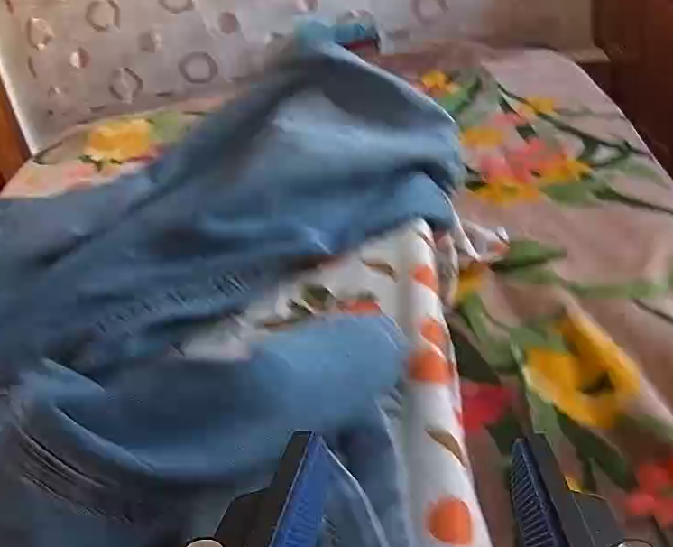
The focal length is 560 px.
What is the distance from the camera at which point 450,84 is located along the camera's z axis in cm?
125.5

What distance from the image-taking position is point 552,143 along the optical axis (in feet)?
3.178

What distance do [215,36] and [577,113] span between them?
1.476 metres

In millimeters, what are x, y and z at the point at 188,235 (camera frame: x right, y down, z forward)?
(-81, -21, 301)

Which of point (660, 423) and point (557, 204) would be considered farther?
point (557, 204)

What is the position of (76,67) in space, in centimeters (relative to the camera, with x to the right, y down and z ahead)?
(-109.2, -85.0, 204.4)

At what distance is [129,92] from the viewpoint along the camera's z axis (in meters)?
2.121

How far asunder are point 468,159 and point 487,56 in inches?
23.01

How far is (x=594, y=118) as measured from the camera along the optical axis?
1.028m

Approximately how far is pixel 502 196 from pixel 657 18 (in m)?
1.129

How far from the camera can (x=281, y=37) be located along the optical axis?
2.022 m

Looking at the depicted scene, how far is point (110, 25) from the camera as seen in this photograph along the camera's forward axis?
195.3 centimetres

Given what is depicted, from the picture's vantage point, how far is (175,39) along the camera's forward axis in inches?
78.90

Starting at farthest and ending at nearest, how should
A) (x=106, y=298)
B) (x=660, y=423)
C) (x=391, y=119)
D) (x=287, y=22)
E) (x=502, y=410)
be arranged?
1. (x=287, y=22)
2. (x=502, y=410)
3. (x=660, y=423)
4. (x=391, y=119)
5. (x=106, y=298)

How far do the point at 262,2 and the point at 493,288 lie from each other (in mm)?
1694

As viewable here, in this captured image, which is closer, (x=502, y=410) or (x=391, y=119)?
(x=391, y=119)

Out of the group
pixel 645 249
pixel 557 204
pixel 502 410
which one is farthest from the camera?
pixel 557 204

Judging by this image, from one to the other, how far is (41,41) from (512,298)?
218.7 centimetres

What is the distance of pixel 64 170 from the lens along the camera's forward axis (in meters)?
1.244

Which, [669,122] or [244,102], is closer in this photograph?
[244,102]

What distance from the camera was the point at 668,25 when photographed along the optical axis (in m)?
1.357

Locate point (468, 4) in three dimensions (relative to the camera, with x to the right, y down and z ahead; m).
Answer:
(0.458, -1.011, 1.890)

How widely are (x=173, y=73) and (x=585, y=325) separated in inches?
77.10
